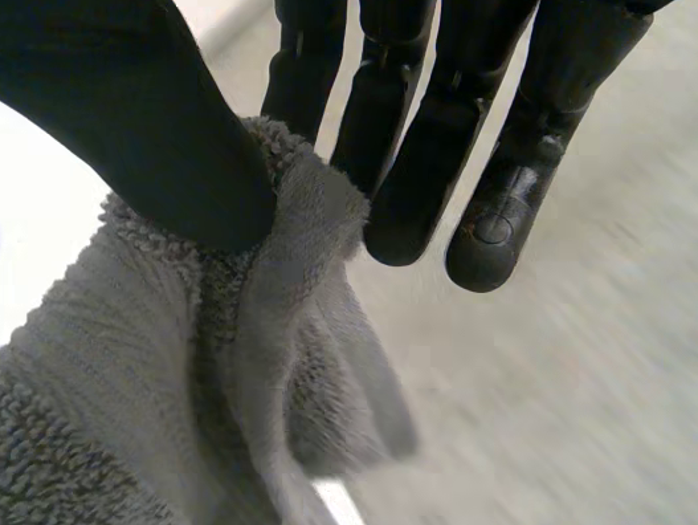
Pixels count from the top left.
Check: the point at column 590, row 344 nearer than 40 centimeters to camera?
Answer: No.
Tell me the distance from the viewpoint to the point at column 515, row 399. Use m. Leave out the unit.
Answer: 0.570
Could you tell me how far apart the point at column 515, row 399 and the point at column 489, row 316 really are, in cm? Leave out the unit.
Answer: 9.5
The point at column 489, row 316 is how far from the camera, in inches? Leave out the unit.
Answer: 23.7
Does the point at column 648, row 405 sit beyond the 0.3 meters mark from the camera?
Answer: Yes.
